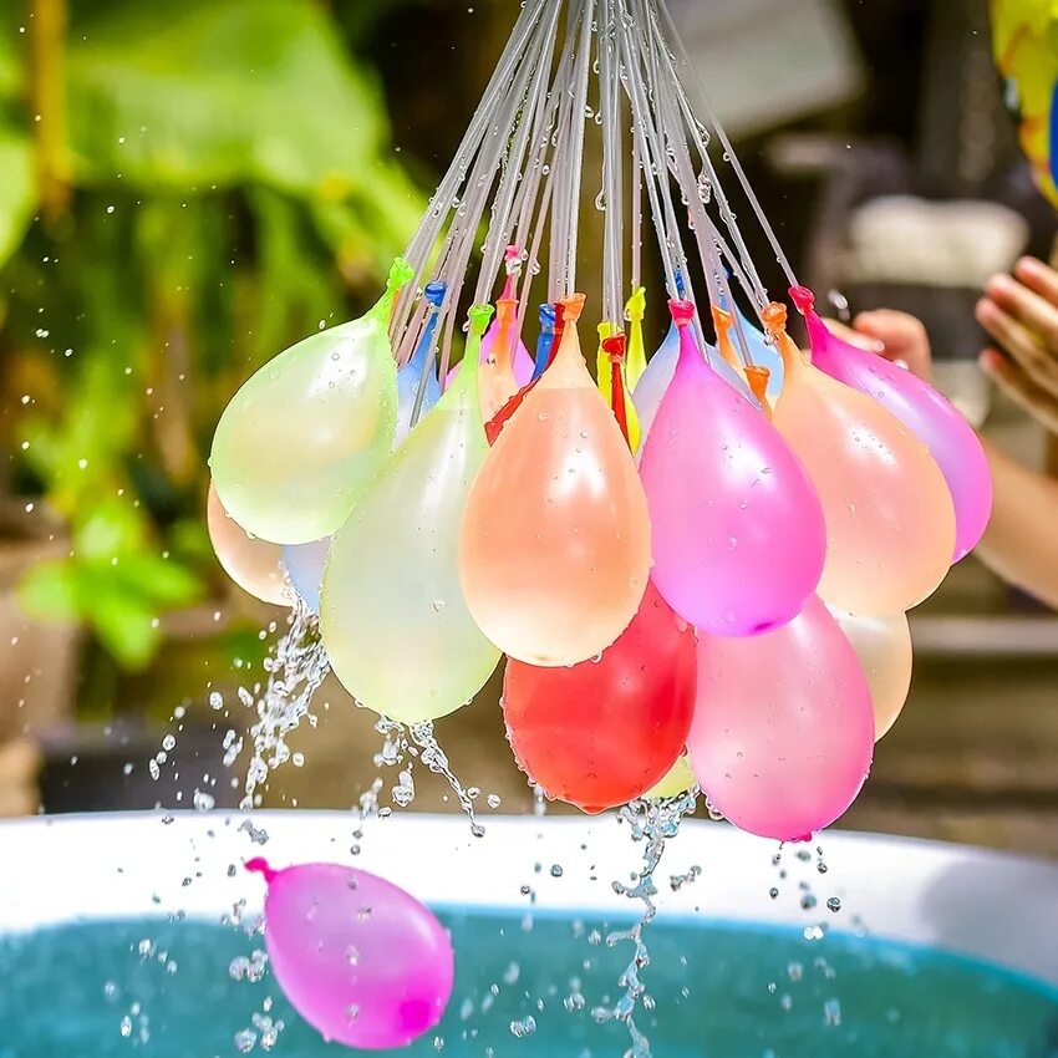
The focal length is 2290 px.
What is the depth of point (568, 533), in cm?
58.2
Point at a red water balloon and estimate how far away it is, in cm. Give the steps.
Location: (608, 713)
Endpoints: (533, 778), (692, 636)
Span in the image = sqrt((692 - 533)^2 + (778 - 636)^2) = 213 px
True span: about 5.9 cm
Depth = focal length * true span / span in the image = 2290 * 5.9 / 213 = 63.4 cm
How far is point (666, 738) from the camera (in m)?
0.637
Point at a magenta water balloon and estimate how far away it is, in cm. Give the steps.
Location: (727, 505)
Endpoints: (675, 301), (759, 630)
Span in the image = sqrt((759 - 675)^2 + (630 - 301)^2) = 340 px
True span: about 8.8 cm
Depth = focal length * true span / span in the image = 2290 * 8.8 / 340 = 59.3 cm
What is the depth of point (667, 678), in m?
0.635
